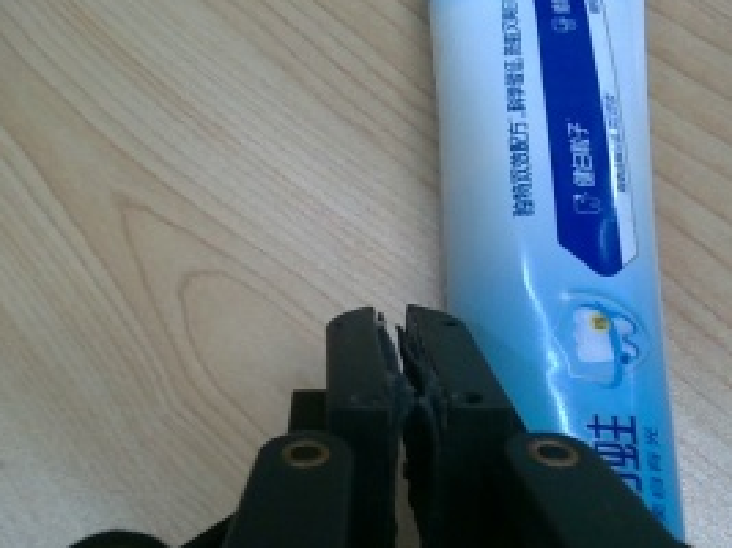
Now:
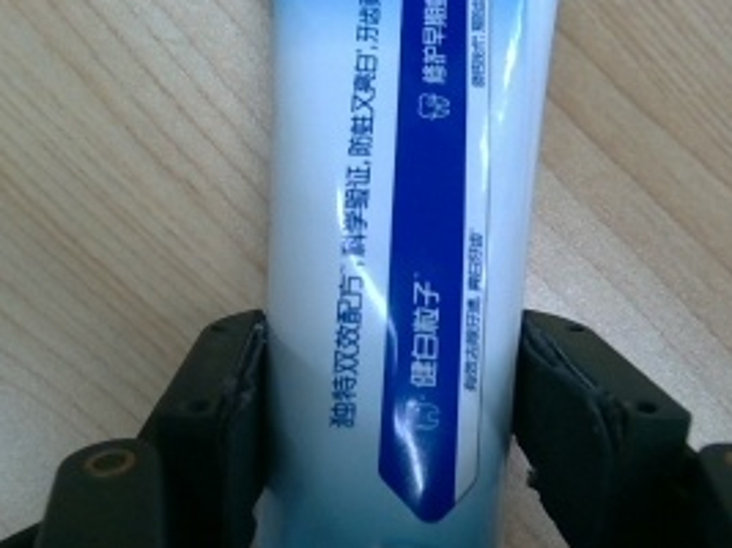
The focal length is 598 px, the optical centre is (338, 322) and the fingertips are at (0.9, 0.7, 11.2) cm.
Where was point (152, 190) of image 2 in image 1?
[336, 134]
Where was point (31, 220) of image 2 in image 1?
[244, 160]
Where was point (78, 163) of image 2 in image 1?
[280, 121]
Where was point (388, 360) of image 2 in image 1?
[554, 171]
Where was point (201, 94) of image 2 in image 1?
[370, 70]
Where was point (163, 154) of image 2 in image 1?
[343, 111]
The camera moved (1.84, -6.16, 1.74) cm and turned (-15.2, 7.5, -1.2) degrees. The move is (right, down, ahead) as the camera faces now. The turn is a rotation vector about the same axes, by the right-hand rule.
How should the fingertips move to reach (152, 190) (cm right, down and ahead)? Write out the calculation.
Same point in image 1: (336, 134)
Lens distortion: small
Corrected for the turn = (336, 134) rotated by (15.2, -7.5, 1.2) degrees = (258, -65)
Disparity in y = -65 - 190 = -255 px
Pixels from centre = -65 - 322 = -387 px
Depth = (focal length * move down - pixels from centre * move ahead) / disparity = (598 * (-6.16) - (-387) * 1.74) / (-255) = (-3683.68 - (-673.38)) / (-255) = -3010.3 / (-255) = 11.8 cm
Right of the camera = (x - centre x) * depth / focal length = (152 - 338) * 11.8 / 598 = -3.7 cm
Down from the camera = (y - centre y) * depth / focal length = (190 - 322) * 11.8 / 598 = -2.6 cm
Offset = (right, down, depth) - fingertips = (-3.7, -2.6, 11.8) - (0.9, 0.7, 11.2) = (-4.6, -3.3, 0.6) cm
Between the fingers? no
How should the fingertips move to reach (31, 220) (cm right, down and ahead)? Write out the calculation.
Same point in image 1: (244, 160)
Lens distortion: small
Corrected for the turn = (244, 160) rotated by (15.2, -7.5, 1.2) degrees = (150, -41)
Disparity in y = -41 - 220 = -261 px
Pixels from centre = -41 - 322 = -363 px
Depth = (focal length * move down - pixels from centre * move ahead) / disparity = (598 * (-6.16) - (-363) * 1.74) / (-261) = (-3683.68 - (-631.62)) / (-261) = -3052.06 / (-261) = 11.7 cm
Right of the camera = (x - centre x) * depth / focal length = (31 - 338) * 11.7 / 598 = -6.0 cm
Down from the camera = (y - centre y) * depth / focal length = (220 - 322) * 11.7 / 598 = -2.0 cm
Offset = (right, down, depth) - fingertips = (-6.0, -2.0, 11.7) - (0.9, 0.7, 11.2) = (-6.9, -2.7, 0.5) cm
Between the fingers? no
